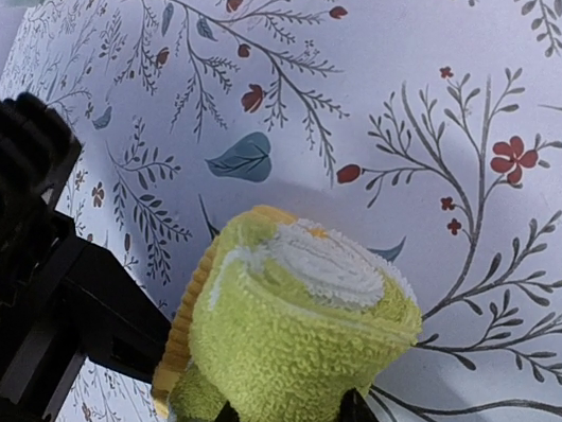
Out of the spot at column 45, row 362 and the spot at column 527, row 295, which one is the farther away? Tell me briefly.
The spot at column 45, row 362, by depth.

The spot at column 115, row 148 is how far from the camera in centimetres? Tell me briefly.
It's 19.9 centimeters away.

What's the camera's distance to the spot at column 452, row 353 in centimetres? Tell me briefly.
It's roughly 9.0 centimeters from the lens.

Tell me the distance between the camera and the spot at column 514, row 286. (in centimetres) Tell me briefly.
About 8.2 centimeters.

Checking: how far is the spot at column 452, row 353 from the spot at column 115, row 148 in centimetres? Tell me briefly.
My estimate is 19.9 centimeters.

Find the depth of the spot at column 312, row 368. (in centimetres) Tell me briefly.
That's 7.3 centimeters.

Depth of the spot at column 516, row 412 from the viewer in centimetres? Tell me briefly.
Somewhere near 7.7 centimeters.

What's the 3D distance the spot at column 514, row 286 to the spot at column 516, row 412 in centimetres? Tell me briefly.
About 3.8 centimeters, straight-line.

